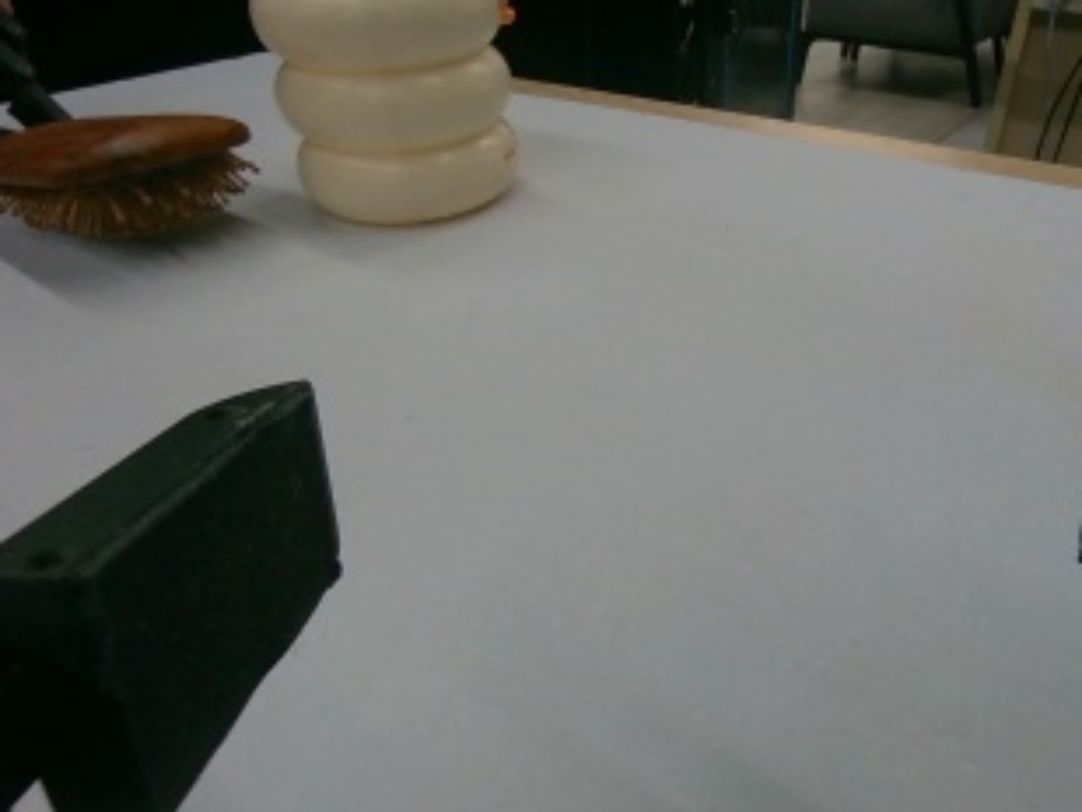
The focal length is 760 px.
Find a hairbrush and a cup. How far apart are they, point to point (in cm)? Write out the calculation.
Hairbrush: at (106, 159), depth ≈ 29.1 cm
Cup: at (400, 106), depth ≈ 31.4 cm
Gap in the image plane ≈ 11.0 cm
Depth gap = 31.4 - 29.1 = 2.3 cm
Distance = sqrt(gap in the image plane^2 + depth gap^2) = sqrt(11.0^2 + 2.3^2) = 11.2 cm
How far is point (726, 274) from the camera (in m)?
0.302
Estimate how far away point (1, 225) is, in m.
0.359
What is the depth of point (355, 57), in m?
0.301
